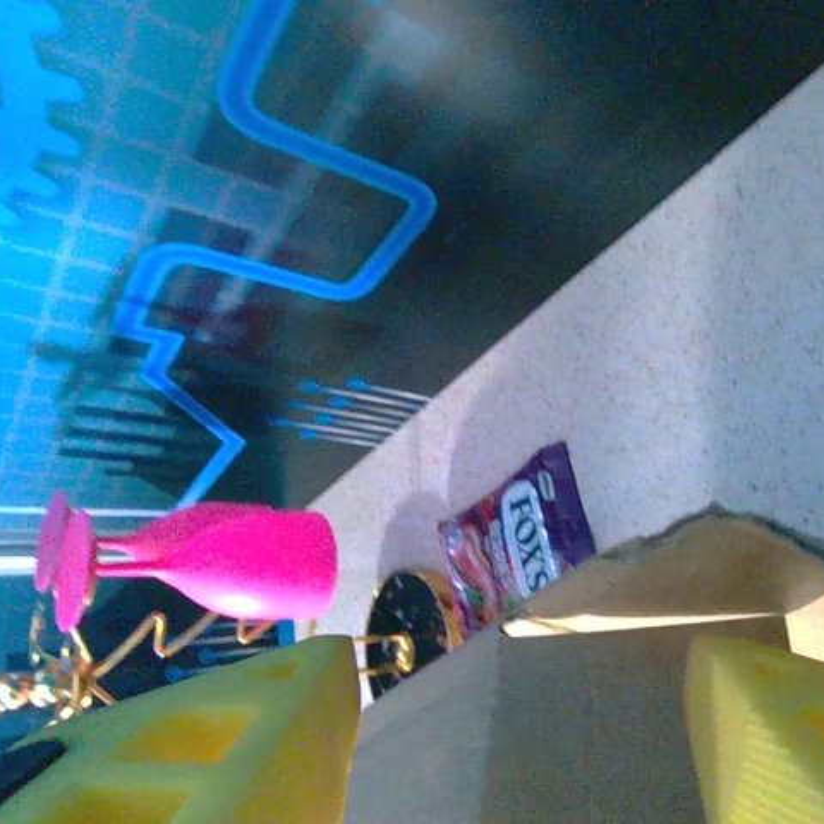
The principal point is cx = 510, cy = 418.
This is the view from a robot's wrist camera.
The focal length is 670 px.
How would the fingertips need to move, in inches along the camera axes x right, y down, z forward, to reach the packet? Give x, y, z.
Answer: [-0.1, 2.4, 16.7]
